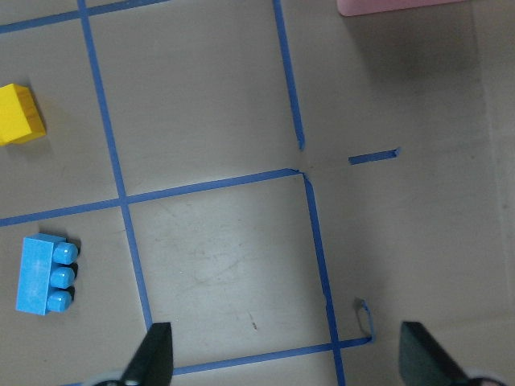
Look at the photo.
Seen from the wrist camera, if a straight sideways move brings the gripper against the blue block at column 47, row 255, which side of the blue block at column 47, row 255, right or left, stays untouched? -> left
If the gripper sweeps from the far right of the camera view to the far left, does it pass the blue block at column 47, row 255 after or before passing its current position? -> after
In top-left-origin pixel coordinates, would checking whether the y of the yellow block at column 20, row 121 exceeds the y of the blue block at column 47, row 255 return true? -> no
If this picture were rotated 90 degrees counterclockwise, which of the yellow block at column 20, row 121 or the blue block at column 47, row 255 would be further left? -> the yellow block
